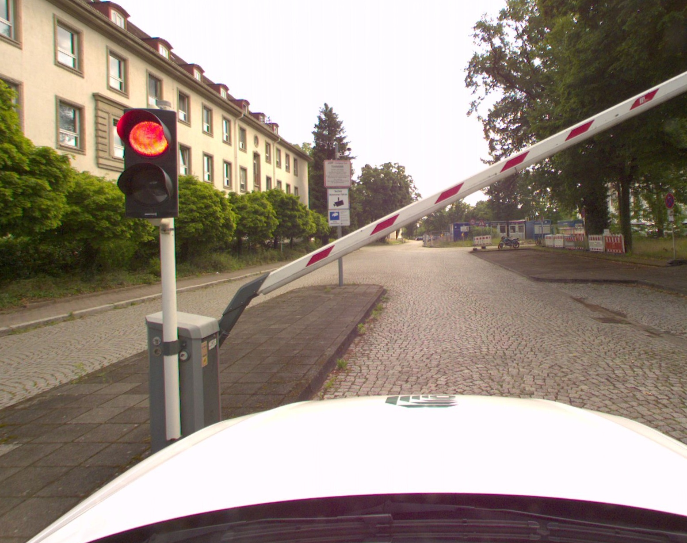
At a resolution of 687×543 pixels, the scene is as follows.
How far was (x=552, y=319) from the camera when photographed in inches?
302

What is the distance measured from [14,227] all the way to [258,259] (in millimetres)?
16216

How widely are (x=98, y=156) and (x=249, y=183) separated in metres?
17.7

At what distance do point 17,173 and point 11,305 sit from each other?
130 inches

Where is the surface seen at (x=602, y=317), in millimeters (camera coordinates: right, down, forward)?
(5192, 922, 7933)

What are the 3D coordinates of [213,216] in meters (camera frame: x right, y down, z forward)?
(-5.61, -2.50, 20.30)

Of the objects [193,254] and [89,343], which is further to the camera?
[193,254]

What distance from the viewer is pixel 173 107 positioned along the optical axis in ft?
9.17

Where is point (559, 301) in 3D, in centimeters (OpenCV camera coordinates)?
(534, 74, 990)

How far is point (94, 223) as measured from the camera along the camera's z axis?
47.9 ft

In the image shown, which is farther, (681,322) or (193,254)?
(193,254)

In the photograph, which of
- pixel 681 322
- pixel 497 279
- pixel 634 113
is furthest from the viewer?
pixel 497 279

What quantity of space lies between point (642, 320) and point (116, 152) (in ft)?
83.2

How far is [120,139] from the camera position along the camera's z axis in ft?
79.4

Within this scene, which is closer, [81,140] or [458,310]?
[458,310]

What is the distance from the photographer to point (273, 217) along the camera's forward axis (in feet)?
90.9

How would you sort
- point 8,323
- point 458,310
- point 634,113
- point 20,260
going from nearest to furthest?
point 634,113 → point 458,310 → point 8,323 → point 20,260

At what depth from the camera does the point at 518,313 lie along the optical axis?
837cm

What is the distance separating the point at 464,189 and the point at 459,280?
12.4 m

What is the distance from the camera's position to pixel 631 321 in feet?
24.6

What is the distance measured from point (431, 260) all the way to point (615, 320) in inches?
767

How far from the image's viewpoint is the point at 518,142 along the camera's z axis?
34.7m

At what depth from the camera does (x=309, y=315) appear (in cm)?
789
